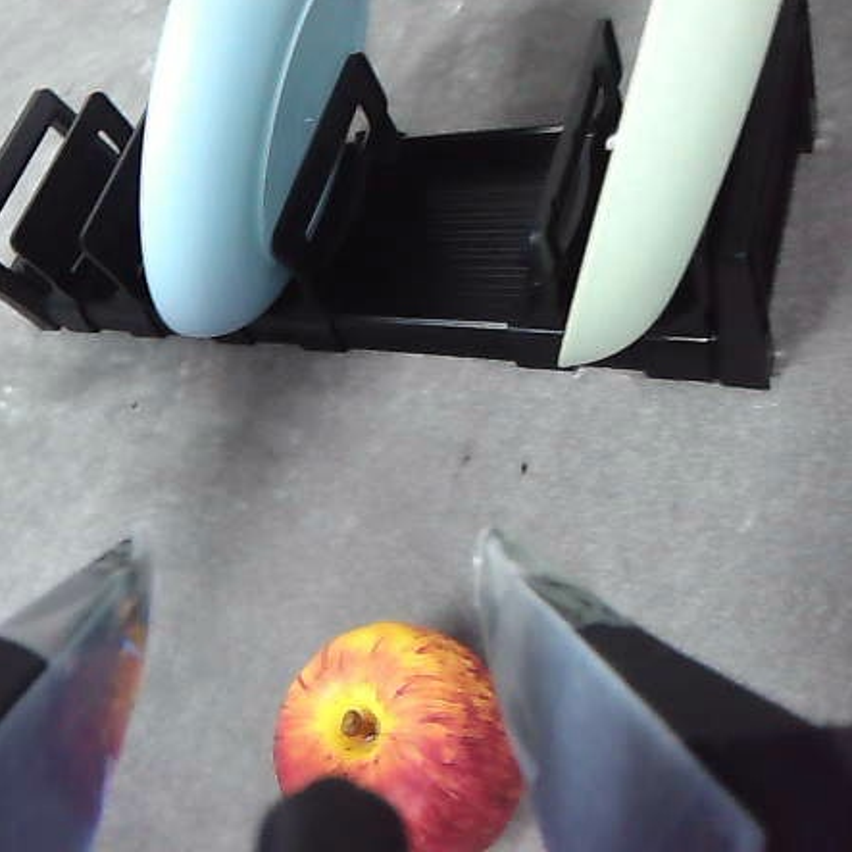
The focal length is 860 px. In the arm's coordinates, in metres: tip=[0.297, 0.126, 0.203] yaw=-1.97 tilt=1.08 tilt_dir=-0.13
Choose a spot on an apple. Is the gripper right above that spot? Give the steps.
Apple: at (399, 726)
Spot straight below the gripper: (577, 806)
Offset right in the image ≈ -0.034 m
Offset up in the image ≈ 0.012 m
Image right, in the arm's axes = (cos(yaw), sin(yaw)) = (cos(-1.97), sin(-1.97)) = (-0.389, -0.921)
Image up, in the arm's axes = (-sin(yaw), cos(yaw)) = (0.921, -0.389)
Move = offset right × image right + offset up × image up = -0.034 × (-0.389, -0.921) + 0.012 × (0.921, -0.389) = (0.024, 0.027) m
Goal = tip + move = (0.297, 0.126) + (0.024, 0.027) = (0.321, 0.153) m
Distance to move = √(0.024² + 0.027²) = 0.036 m
Lined up (within 0.02 m)? 0.036 ≥ 0.02, so no
